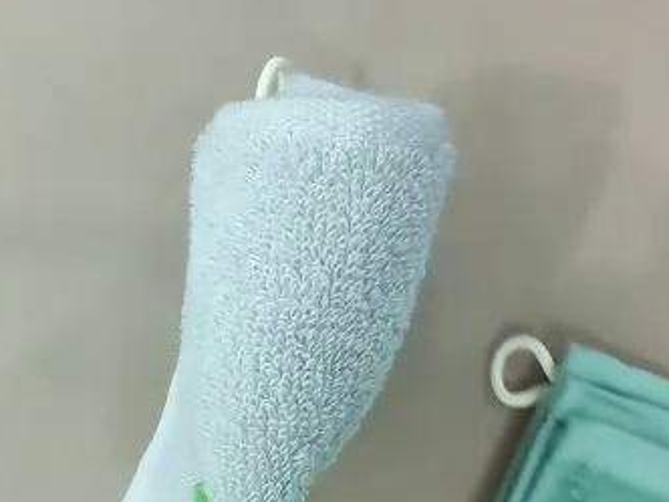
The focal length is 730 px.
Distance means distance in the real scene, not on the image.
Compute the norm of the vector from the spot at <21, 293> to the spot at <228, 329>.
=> 0.246 m
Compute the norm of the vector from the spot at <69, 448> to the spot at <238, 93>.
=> 0.186 m
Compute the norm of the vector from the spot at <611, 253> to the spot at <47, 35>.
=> 0.292 m
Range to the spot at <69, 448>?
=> 0.324 m
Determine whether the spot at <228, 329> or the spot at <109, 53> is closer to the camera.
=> the spot at <228, 329>
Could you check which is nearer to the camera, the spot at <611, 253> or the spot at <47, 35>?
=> the spot at <611, 253>
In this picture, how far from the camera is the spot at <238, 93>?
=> 0.330 m
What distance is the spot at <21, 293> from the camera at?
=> 0.335 m
